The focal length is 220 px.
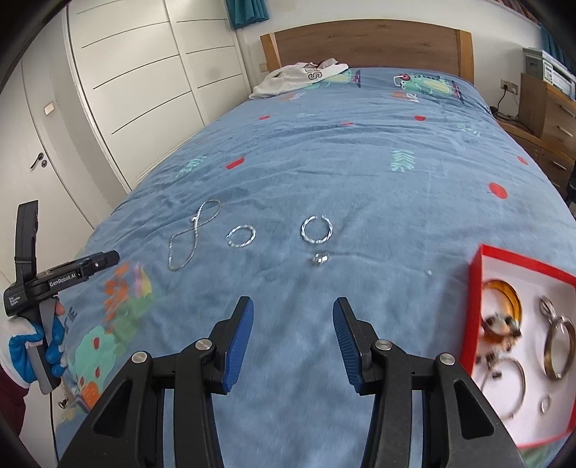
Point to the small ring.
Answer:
[319, 257]

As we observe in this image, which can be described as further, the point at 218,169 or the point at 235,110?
the point at 235,110

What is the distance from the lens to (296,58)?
124.3cm

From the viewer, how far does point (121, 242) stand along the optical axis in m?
0.40

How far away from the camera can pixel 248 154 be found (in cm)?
48.1

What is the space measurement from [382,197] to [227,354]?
29.3 centimetres

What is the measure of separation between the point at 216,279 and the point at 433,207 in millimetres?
311

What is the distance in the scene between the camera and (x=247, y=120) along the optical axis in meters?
0.76

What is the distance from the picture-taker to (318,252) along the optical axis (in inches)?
10.08

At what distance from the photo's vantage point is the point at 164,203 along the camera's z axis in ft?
1.43

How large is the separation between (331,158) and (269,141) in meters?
0.20

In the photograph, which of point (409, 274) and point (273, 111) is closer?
point (409, 274)

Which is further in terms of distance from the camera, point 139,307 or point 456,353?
point 139,307

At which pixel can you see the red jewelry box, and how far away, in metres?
(479, 288), 0.152 metres

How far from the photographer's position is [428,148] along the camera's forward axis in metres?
0.39

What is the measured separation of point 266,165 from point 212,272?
25.0 cm

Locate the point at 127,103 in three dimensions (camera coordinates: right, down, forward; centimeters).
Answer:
(-87.5, -74.8, 74.0)

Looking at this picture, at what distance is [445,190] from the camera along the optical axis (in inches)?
11.29

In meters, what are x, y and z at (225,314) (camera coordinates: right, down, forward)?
(-0.076, 0.077, 0.232)
